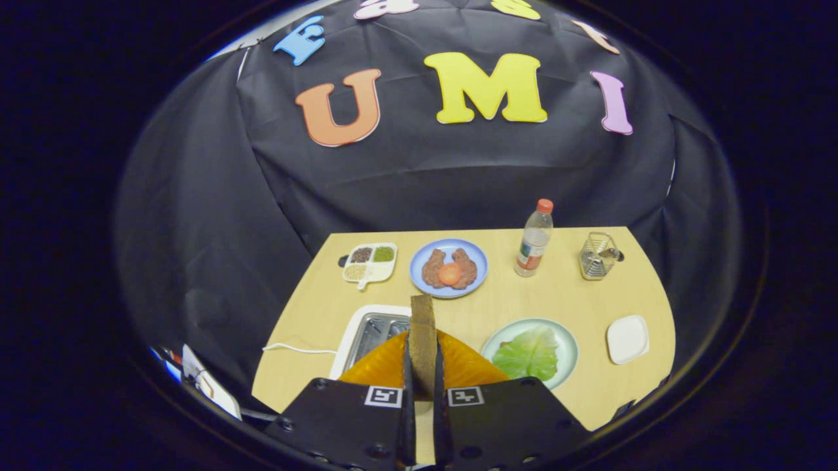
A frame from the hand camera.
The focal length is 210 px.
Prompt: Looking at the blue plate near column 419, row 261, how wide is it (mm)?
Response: approximately 210 mm

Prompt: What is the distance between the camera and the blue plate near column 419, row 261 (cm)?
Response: approximately 58.0 cm

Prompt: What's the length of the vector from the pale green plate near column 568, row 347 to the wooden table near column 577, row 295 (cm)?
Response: approximately 16.8 cm

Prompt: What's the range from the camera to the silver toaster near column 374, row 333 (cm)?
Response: approximately 29.9 cm

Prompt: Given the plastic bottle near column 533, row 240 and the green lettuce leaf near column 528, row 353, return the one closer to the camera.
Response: the green lettuce leaf

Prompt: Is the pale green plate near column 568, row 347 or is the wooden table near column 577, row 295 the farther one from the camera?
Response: the wooden table

